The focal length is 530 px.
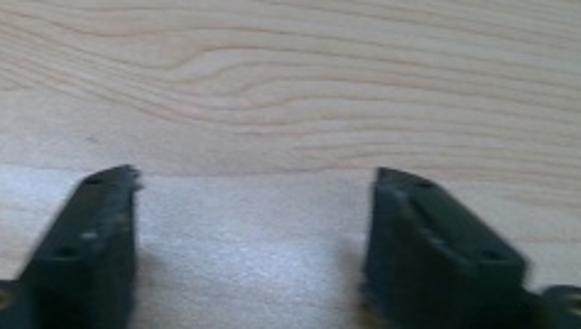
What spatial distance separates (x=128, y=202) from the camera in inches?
3.20

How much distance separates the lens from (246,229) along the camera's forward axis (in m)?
0.11

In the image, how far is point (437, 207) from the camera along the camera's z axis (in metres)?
0.08

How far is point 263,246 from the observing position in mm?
112

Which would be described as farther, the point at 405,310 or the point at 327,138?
the point at 327,138

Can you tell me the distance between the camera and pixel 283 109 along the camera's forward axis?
132mm

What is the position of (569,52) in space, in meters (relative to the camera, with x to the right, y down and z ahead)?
(0.073, -0.029, 0.155)

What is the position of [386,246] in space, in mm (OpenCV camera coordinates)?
(15, 13, 89)

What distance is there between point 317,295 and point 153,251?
0.114ft

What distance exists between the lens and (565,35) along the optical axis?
6.23 inches

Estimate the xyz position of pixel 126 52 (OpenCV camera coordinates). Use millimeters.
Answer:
(-43, -29, 135)

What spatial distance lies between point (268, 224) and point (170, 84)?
4.4cm

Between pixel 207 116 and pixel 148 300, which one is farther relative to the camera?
pixel 207 116

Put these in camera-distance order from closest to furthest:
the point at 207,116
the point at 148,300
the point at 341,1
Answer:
the point at 148,300, the point at 207,116, the point at 341,1

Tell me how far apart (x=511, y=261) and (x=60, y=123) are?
9.8cm

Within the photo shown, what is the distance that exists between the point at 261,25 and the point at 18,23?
0.07 meters

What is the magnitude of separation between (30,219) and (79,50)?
49 millimetres

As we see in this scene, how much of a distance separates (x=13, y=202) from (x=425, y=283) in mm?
85

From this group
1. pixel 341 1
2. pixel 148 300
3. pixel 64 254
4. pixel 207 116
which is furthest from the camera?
pixel 341 1

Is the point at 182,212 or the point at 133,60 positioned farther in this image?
the point at 133,60

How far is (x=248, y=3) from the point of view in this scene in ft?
0.49

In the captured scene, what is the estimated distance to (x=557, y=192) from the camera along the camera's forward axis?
13.0 cm

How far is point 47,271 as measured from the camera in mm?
62
